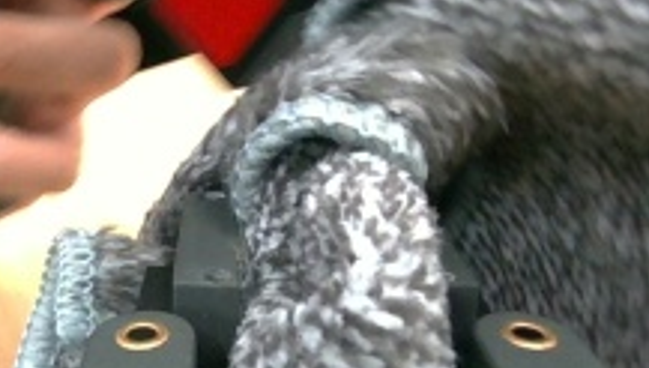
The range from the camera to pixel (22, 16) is 6.2 inches.
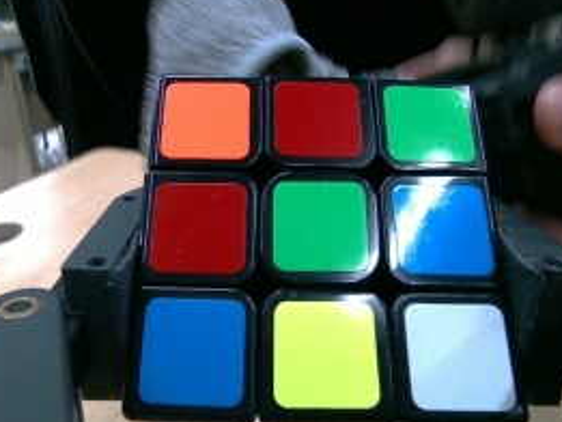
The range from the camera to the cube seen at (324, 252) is 3.2 inches.
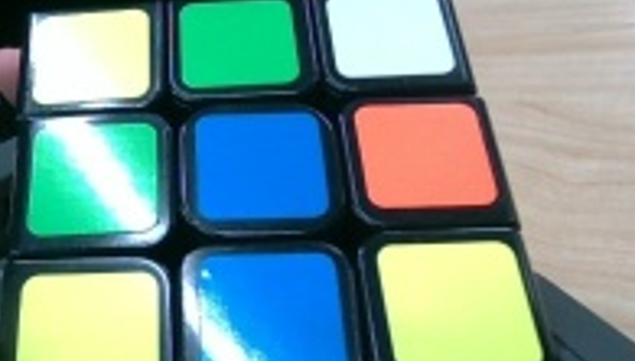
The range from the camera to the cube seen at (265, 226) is 3.1 inches.
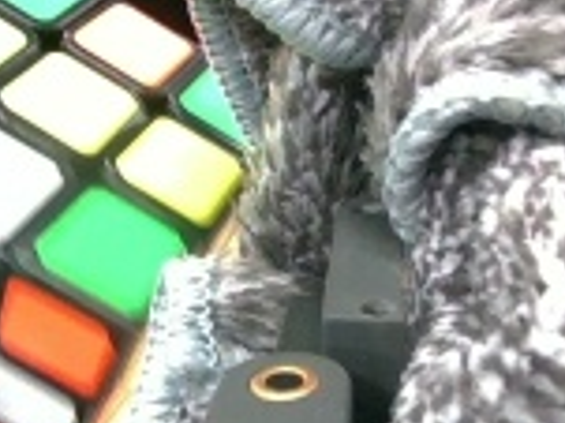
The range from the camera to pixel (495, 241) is 2.7 inches.
